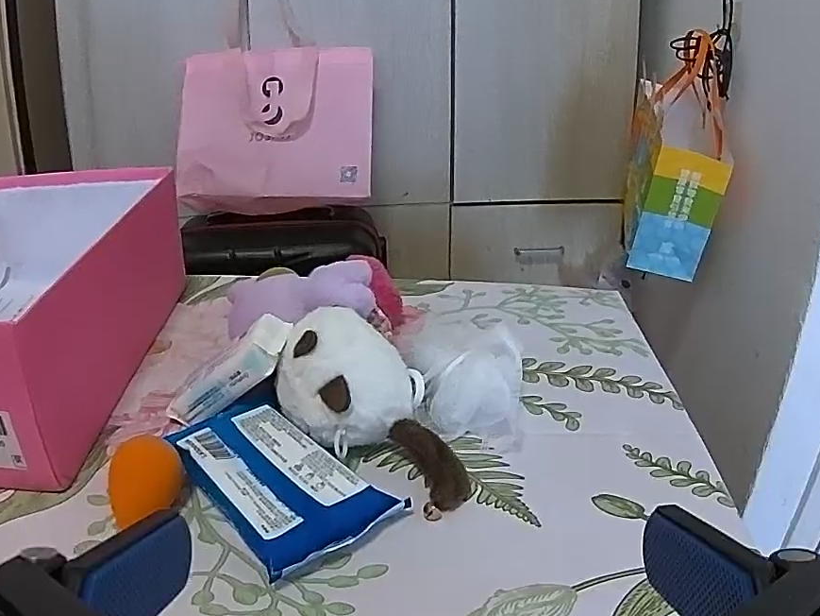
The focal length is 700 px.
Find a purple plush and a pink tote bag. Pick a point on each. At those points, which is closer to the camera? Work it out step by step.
Purple plush: at (291, 298), depth: about 43.3 cm
Pink tote bag: at (275, 128), depth: about 103.4 cm
Depths: 43.3 < 103.4
Closer to the camera: purple plush
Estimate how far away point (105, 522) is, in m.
0.329
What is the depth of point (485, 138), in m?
1.192
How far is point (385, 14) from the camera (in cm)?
107.8
